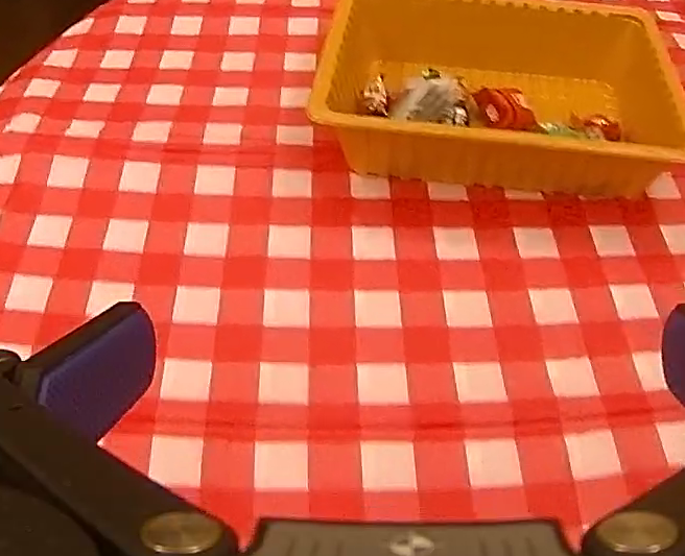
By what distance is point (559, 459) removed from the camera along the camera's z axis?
406 millimetres

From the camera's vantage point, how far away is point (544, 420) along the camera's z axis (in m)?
0.42

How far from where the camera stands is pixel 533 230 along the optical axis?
52.8 cm

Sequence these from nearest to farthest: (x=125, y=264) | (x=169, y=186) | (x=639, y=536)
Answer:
(x=639, y=536)
(x=125, y=264)
(x=169, y=186)

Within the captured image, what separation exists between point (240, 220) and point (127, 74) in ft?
0.70

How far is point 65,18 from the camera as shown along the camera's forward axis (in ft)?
7.09

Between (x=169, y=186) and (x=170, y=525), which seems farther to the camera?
(x=169, y=186)

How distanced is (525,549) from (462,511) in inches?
13.44

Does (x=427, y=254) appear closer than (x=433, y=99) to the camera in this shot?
Yes

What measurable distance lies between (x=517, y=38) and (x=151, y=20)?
0.35 metres

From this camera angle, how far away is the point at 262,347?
45.8cm

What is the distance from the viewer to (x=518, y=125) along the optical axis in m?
0.58

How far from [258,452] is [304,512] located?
4.4 centimetres

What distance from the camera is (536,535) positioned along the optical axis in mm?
64

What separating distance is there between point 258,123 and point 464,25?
7.90 inches

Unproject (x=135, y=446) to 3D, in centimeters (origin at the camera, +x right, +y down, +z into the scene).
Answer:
(-11.2, 9.4, 40.7)

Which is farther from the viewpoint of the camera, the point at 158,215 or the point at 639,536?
the point at 158,215

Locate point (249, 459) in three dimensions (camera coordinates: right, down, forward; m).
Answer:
(-0.050, 0.098, 0.406)

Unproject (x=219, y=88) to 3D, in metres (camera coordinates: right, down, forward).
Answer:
(-0.103, -0.155, 0.629)

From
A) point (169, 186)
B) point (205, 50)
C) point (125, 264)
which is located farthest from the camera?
point (205, 50)

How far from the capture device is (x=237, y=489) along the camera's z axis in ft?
1.29

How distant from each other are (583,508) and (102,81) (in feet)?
1.65

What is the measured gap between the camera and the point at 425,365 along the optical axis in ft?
1.48
